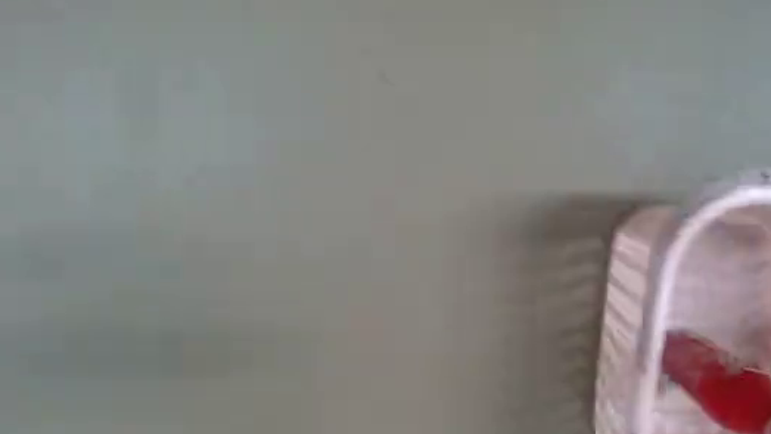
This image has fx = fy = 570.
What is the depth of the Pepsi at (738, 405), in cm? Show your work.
Physical size: about 4.9 cm
Edges: (725, 428), (758, 371)
Size in the image = sqrt((758 - 725)^2 + (428 - 371)^2) = 66 px
Distance from the camera = focal length * physical size / size in the image = 570 * 4.9 / 66 = 42.3 cm
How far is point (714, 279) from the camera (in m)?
0.514
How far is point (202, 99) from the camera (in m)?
0.476
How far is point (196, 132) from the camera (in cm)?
48.1
